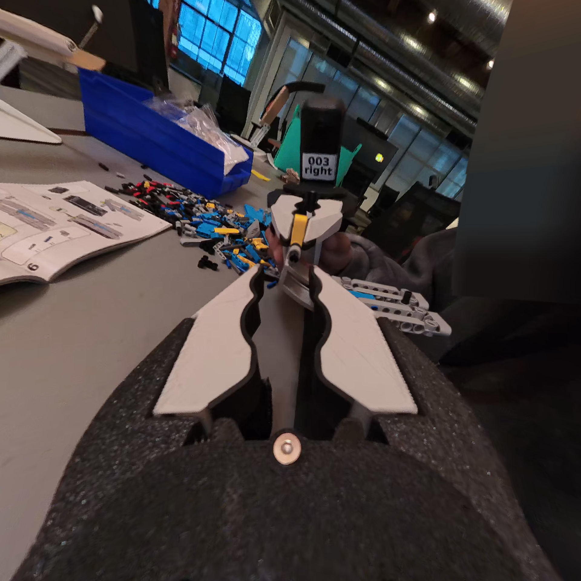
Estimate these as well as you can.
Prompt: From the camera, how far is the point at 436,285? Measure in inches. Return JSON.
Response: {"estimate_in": 15.2}

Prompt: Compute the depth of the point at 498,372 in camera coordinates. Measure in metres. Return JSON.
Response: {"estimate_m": 0.234}

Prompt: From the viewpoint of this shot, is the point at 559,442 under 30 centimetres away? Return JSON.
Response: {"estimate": true}

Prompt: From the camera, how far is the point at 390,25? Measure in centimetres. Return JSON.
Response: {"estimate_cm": 369.0}

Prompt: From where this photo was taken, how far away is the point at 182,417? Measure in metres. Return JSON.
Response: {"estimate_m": 0.061}

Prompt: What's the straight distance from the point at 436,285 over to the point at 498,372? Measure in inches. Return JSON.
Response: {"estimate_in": 7.0}

